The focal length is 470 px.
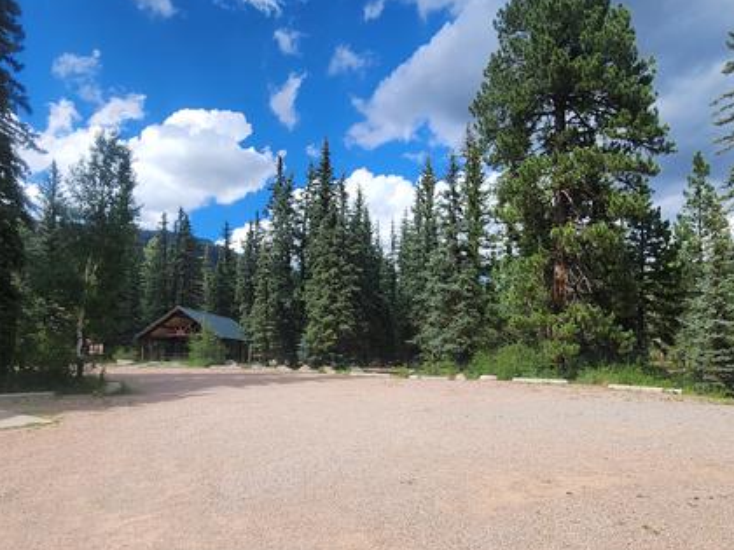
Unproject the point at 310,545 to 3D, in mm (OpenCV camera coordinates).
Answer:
(-462, 2218, 3533)

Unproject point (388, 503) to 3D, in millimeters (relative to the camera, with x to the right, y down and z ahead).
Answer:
(219, 2338, 4469)

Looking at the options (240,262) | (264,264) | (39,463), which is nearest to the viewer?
(39,463)

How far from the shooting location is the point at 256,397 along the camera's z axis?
13.9 m

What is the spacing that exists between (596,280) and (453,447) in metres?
14.3

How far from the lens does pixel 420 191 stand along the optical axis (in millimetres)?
48000

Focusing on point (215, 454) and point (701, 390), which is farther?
point (701, 390)

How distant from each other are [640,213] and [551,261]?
3.44 meters

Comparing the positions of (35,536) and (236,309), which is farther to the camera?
(236,309)

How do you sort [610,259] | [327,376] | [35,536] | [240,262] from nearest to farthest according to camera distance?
[35,536]
[610,259]
[327,376]
[240,262]

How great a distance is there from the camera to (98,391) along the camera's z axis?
1425 cm

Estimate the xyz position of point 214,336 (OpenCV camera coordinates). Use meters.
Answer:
(-12.88, 5.41, 38.43)

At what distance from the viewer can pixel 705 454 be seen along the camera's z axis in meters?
6.44

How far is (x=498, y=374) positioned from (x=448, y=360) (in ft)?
17.3

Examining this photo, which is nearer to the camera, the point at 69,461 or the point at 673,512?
the point at 673,512

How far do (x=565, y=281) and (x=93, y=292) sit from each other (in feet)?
58.1

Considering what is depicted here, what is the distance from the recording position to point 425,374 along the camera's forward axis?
25430 mm

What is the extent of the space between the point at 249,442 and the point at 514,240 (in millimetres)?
16574

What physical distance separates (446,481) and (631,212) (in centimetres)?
1586

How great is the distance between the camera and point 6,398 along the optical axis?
37.9ft

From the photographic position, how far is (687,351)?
15.2 meters

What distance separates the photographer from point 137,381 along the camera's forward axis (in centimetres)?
2061

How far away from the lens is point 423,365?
27.0 meters
